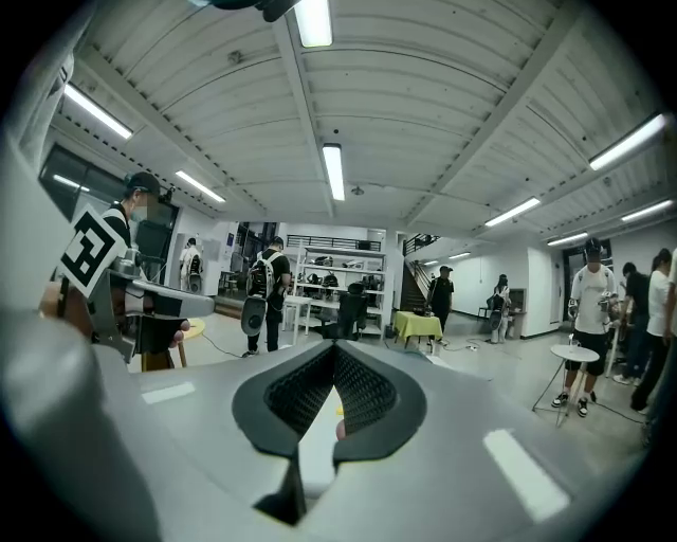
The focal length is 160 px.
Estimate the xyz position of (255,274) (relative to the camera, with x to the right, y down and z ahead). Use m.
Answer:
(-0.989, 0.107, 1.816)

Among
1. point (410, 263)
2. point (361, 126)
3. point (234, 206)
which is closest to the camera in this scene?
point (361, 126)

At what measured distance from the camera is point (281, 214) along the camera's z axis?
164.19 inches

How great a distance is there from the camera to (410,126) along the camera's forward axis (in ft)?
4.50

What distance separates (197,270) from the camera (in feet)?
9.41

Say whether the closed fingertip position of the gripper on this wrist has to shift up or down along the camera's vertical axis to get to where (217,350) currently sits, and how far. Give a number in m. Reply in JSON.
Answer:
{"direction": "down", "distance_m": 1.128}

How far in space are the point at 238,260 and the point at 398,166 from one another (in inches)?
209.02

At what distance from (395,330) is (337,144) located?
11.765ft

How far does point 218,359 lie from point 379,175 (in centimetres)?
353.5

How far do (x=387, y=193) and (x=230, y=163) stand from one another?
2911 millimetres

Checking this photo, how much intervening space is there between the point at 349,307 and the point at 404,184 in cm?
224.6

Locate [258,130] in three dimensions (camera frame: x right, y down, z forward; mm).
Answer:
(-1008, -1738, 1569)

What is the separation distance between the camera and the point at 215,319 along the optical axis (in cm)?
288.7

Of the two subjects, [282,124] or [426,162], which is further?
[426,162]

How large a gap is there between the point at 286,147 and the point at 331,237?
11.875 feet

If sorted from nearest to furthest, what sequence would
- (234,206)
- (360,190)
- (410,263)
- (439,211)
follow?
(360,190) → (439,211) → (234,206) → (410,263)

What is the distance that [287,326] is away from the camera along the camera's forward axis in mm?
3264

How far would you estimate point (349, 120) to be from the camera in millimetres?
1425

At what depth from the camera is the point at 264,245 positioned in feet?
17.01

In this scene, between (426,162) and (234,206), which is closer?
(426,162)

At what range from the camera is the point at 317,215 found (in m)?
4.10

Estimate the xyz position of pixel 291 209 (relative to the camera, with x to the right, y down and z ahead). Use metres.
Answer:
(-1.209, -1.504, 4.021)

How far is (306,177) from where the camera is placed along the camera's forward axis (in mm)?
2624

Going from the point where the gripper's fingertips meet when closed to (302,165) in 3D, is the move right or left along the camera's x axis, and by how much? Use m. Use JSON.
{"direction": "left", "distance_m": 0.559}

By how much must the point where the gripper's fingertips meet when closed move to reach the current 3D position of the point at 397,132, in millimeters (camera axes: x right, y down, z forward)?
(716, -1624, 1396)

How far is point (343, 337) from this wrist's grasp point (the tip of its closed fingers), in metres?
2.03

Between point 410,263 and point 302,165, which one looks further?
point 410,263
